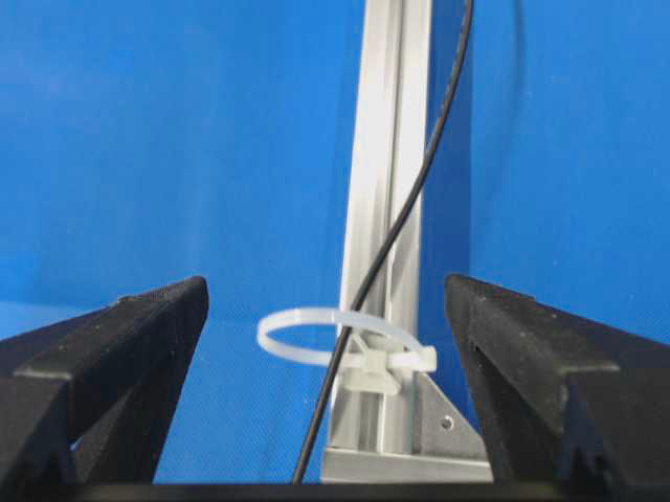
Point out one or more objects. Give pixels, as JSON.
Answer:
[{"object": "wire", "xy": [398, 222]}]

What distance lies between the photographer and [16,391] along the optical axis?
81 millimetres

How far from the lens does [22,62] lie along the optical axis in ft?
1.07

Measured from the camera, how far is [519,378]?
106 millimetres

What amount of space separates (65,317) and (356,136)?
140 mm

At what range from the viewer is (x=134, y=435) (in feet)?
0.39

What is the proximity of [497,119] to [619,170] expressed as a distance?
0.06 m

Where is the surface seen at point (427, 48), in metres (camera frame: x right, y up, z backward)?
(0.041, 0.090, -0.289)

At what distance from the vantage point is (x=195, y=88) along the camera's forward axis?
31.8 centimetres

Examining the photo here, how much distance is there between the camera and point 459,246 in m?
0.28

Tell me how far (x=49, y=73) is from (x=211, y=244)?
0.399ft

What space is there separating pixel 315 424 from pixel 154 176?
5.17 inches

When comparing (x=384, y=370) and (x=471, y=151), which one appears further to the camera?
(x=471, y=151)

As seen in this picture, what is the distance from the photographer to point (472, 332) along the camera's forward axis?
137 mm

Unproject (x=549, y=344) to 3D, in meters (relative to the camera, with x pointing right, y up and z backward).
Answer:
(0.031, -0.012, -0.097)

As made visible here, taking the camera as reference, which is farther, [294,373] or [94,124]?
[94,124]

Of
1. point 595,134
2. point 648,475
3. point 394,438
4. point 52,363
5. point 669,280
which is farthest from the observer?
point 595,134

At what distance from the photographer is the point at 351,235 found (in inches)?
10.25
